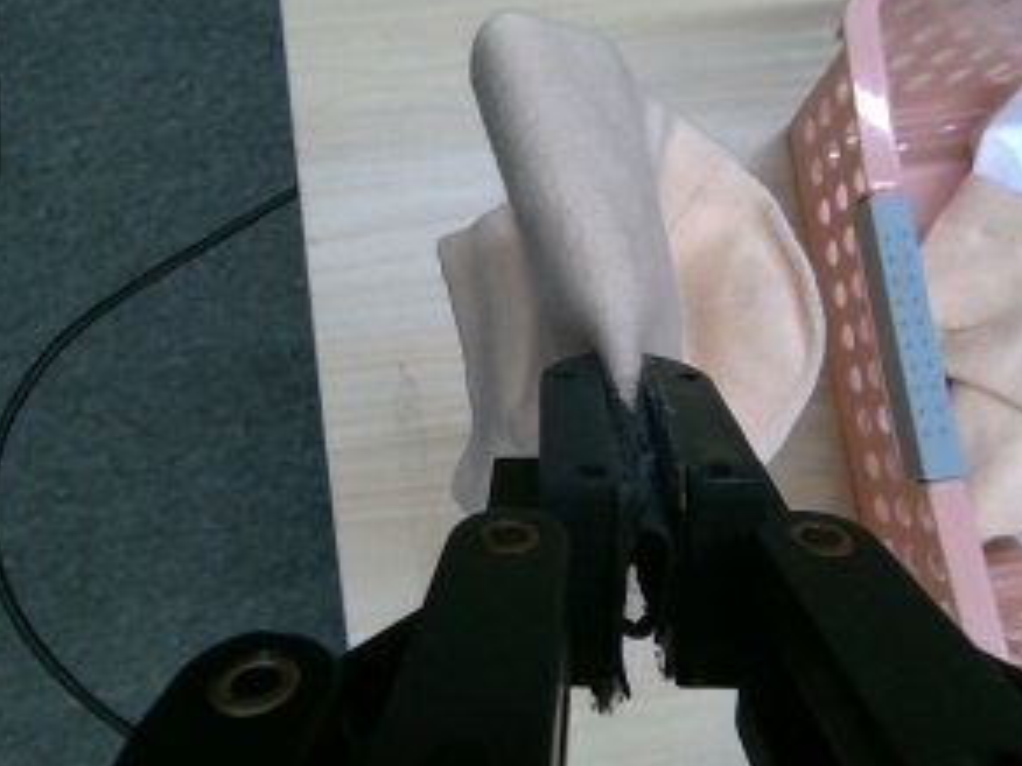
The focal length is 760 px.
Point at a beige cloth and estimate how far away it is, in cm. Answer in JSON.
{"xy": [631, 260], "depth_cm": 12.2}
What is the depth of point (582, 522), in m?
0.079
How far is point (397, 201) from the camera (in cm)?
28.5
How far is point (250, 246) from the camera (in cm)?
91.1
